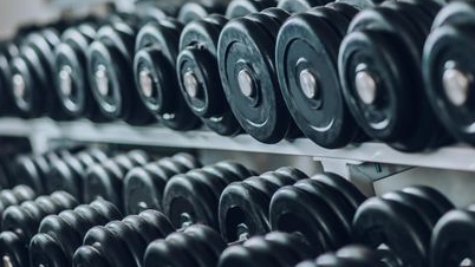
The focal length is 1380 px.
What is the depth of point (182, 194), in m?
2.459
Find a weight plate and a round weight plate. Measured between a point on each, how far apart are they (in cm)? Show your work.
Weight plate: at (253, 79), depth ≈ 231.8 cm
Round weight plate: at (313, 78), depth ≈ 217.7 cm
Offset in the image plane ≈ 9.6 cm
Depth offset = 231.8 - 217.7 = 14.1 cm
Straight-line distance = sqrt(offset in the image plane^2 + depth offset^2) = sqrt(9.6^2 + 14.1^2) = 17.1 cm
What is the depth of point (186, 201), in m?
2.485
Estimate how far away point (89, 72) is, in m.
2.782
